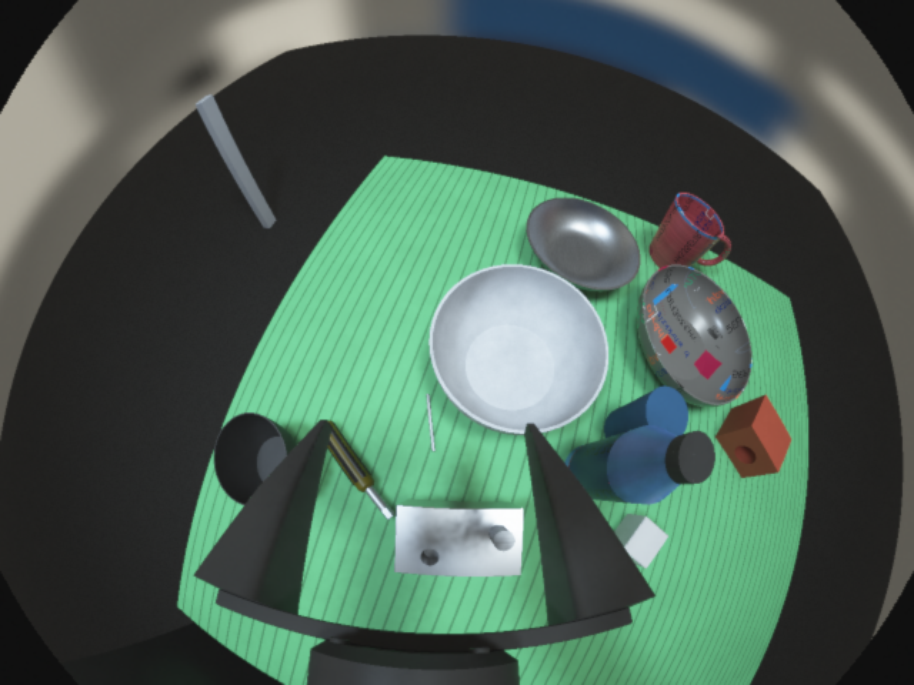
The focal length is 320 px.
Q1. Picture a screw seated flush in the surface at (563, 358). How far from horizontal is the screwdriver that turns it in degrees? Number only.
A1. 44

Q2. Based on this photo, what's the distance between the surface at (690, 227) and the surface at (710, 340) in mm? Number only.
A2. 150

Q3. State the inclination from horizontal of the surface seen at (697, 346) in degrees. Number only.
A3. 2

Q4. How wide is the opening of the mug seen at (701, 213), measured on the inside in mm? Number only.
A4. 75

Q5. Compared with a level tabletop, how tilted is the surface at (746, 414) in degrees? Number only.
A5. 90

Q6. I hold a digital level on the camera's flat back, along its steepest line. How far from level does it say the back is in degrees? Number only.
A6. 24

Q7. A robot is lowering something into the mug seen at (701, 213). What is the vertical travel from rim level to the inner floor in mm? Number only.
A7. 94

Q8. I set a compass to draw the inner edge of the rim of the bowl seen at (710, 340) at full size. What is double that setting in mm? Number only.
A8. 174

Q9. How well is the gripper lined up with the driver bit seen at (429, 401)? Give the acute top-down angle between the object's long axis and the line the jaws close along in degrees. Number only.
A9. 83

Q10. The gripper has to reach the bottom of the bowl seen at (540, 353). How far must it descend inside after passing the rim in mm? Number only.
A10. 64

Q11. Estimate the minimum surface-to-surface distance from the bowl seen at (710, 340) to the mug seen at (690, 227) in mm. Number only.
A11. 21

